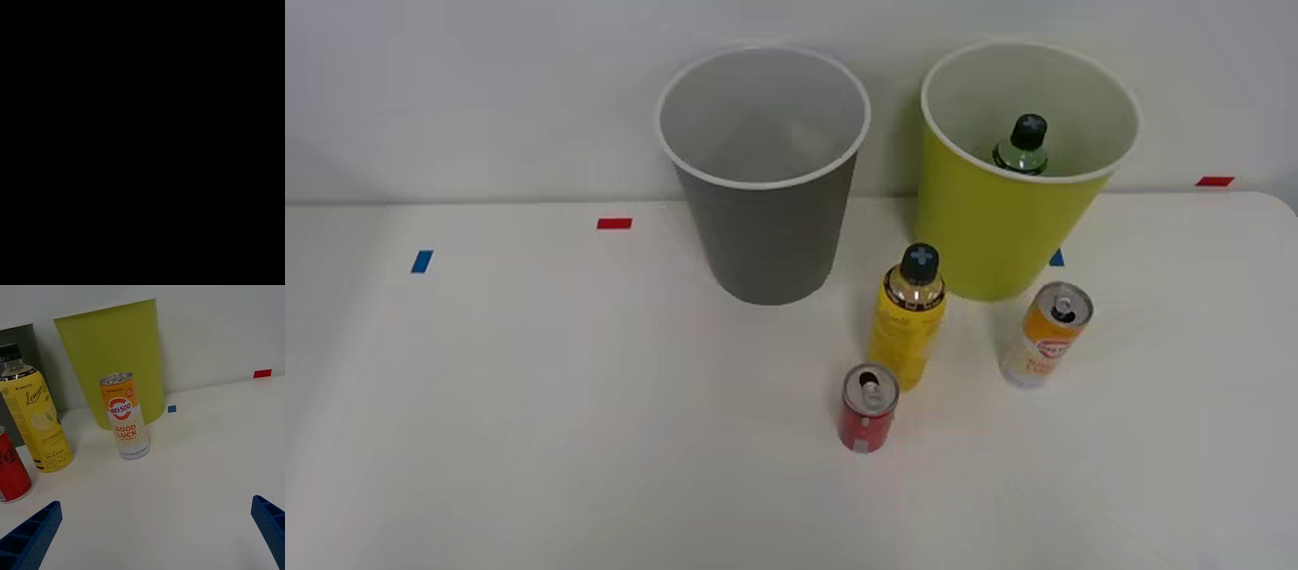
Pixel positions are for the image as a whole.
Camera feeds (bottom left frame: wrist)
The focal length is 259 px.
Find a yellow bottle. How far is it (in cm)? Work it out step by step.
Location: (34, 418)
Endpoints: (12, 417), (51, 397)
Size in the image = √((51 - 12)² + (417 - 397)²) = 44 px
True size ≈ 6.5 cm
Depth = focal length · true size / size in the image = 259 · 6.5 / 44 = 38.3 cm
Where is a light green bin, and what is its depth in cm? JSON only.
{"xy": [118, 362], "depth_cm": 46.1}
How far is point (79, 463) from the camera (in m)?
0.449
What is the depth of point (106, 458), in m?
0.449
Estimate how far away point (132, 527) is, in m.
0.302
